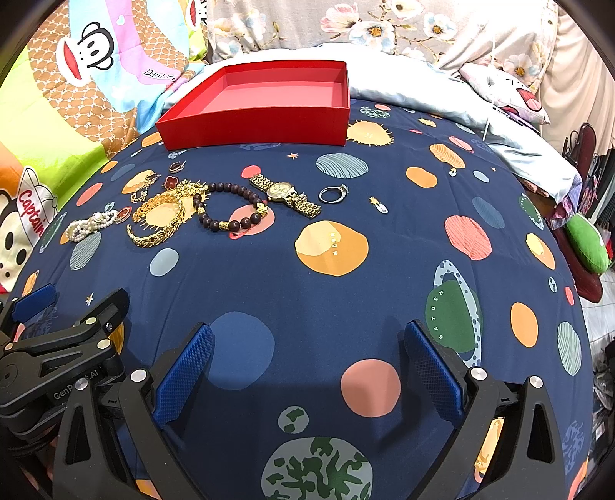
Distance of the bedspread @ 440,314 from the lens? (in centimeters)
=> 12.2 centimeters.
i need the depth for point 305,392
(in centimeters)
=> 10.0 centimeters.
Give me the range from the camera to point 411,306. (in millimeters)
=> 126 millimeters.
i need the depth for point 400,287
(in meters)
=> 0.135 meters.
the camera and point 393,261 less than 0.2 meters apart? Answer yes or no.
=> Yes.
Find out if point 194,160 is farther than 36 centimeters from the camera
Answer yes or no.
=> No.
